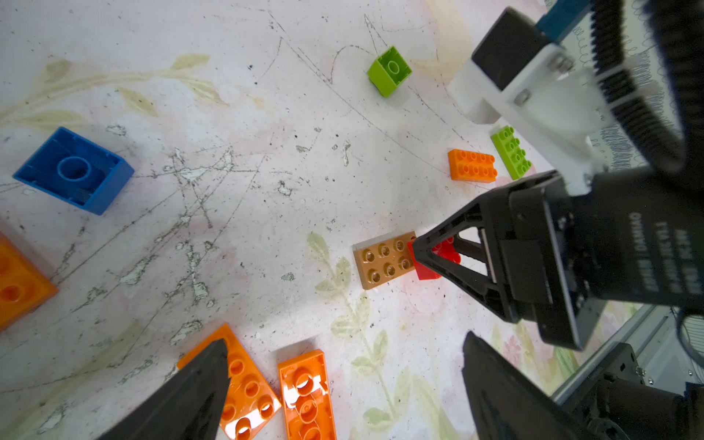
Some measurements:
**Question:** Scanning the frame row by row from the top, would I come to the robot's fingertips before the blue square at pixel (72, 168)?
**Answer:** No.

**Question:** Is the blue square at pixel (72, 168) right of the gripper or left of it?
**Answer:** Left for the blue square at pixel (72, 168).

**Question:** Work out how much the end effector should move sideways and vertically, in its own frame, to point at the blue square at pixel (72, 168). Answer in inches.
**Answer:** The in-plane displacement from the gripper axis to the blue square at pixel (72, 168) amounts to 5.9 in to the left and 1.9 in up.

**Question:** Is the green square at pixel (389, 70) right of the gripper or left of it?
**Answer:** Right for the green square at pixel (389, 70).

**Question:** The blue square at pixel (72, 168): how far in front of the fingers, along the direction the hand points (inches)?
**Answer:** 2.7 in from the fingertips.

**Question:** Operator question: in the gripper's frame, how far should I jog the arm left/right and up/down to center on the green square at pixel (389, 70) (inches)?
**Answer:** Move the gripper 1.7 in to the right and 3.8 in up.

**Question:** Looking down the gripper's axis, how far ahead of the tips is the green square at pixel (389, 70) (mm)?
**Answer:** About 213 mm, forward only.

